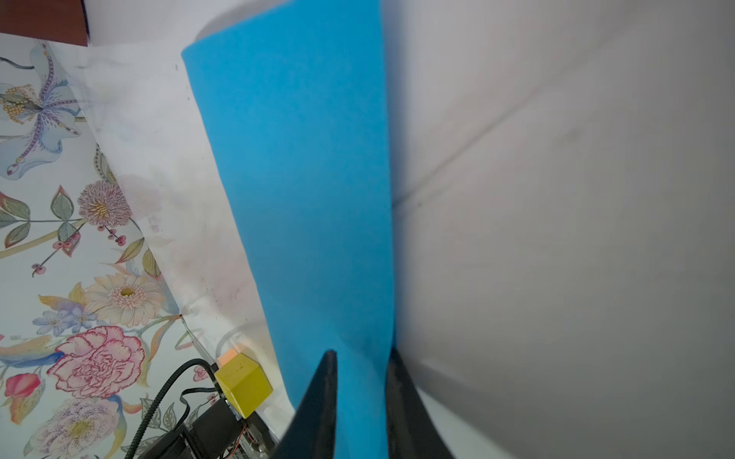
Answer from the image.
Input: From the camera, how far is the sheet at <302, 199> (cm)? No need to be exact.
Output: 8
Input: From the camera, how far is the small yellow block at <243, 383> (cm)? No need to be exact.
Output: 23
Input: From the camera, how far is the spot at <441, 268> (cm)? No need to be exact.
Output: 7
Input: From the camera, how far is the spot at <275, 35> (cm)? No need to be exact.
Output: 6
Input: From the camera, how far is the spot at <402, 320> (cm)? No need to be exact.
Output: 9
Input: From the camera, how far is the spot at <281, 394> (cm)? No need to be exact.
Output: 23
